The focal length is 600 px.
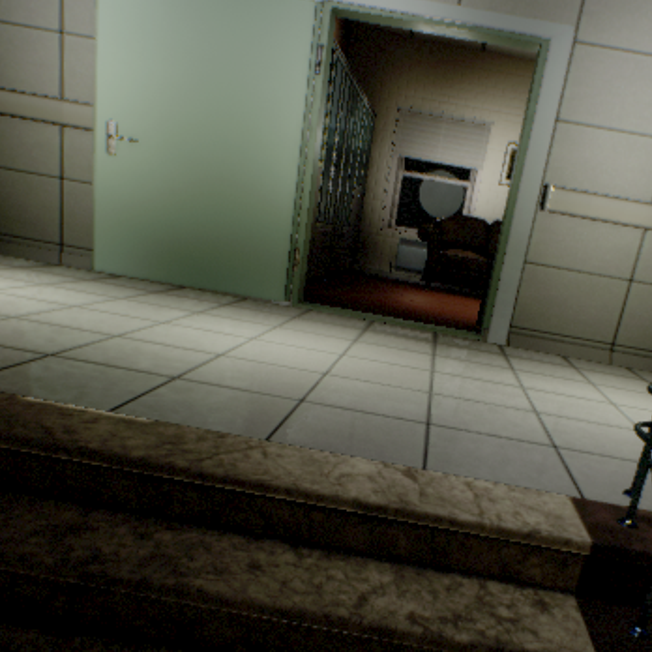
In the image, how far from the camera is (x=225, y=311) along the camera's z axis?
4.17 meters

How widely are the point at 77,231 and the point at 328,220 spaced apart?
2707 mm

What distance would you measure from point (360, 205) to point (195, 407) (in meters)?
7.37

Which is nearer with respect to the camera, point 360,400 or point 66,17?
point 360,400

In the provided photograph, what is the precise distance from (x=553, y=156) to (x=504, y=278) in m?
0.90

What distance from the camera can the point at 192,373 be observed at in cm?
253

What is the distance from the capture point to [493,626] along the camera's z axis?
1296 mm

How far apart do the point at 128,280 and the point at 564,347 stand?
3.40 metres

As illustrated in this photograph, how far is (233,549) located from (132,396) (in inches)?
31.8

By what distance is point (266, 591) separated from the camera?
53.7 inches

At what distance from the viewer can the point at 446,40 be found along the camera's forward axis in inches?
349

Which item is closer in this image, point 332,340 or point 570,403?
point 570,403

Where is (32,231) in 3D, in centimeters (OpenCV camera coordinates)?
(-224, -67, 522)

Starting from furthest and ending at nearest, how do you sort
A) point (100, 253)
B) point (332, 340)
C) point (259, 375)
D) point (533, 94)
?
point (100, 253) > point (533, 94) > point (332, 340) > point (259, 375)

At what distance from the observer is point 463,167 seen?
9.26 metres

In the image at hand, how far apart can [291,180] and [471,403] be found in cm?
259

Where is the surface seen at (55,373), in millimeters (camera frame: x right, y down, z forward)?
(-950, 194, 2287)

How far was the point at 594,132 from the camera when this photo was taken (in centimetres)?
432

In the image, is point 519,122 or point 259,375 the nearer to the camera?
point 259,375

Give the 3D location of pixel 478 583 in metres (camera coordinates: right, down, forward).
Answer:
(0.41, 0.69, 1.48)

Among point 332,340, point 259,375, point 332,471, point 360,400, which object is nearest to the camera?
point 332,471

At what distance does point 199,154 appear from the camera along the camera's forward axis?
4.72 metres

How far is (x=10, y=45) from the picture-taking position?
5049mm
